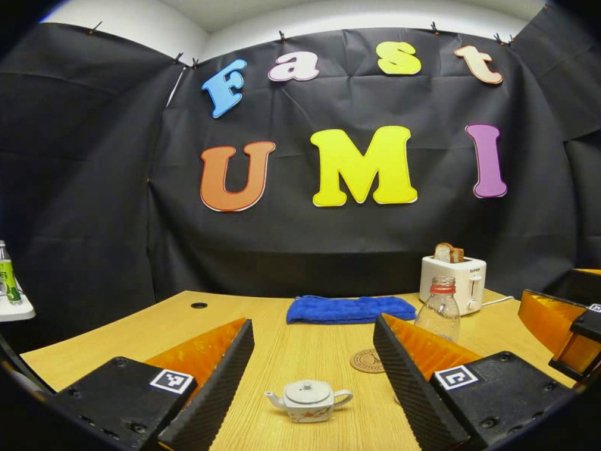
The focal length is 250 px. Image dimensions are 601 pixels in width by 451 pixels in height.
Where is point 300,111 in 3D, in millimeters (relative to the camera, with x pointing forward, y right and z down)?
(817, -6, -483)

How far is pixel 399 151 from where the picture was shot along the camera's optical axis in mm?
714

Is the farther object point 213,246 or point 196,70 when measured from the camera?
point 196,70

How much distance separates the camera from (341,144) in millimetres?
767

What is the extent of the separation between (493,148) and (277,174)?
0.791 metres

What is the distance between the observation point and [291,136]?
820 millimetres

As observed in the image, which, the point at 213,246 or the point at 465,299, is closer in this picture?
the point at 465,299

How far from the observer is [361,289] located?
0.733 m

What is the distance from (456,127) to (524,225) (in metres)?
0.469

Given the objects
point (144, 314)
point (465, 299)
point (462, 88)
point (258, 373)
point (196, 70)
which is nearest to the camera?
point (258, 373)

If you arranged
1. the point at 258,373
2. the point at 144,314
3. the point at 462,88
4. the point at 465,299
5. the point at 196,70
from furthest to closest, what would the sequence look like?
the point at 196,70 > the point at 462,88 > the point at 144,314 > the point at 465,299 > the point at 258,373

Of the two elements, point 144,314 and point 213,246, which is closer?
point 144,314

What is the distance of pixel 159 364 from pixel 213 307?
63.5cm

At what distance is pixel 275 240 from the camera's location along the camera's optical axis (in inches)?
30.98

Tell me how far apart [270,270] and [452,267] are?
0.550 meters

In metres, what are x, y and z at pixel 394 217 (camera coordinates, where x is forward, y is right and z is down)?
(0.710, 0.291, -0.026)

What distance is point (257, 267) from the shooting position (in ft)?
2.611

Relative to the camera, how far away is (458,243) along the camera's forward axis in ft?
2.164

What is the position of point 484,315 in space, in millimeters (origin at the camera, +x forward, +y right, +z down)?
(443, 462, 266)

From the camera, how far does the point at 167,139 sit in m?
0.894

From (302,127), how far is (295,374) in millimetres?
832

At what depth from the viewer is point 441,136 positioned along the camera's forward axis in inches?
26.63

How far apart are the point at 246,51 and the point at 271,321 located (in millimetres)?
1344
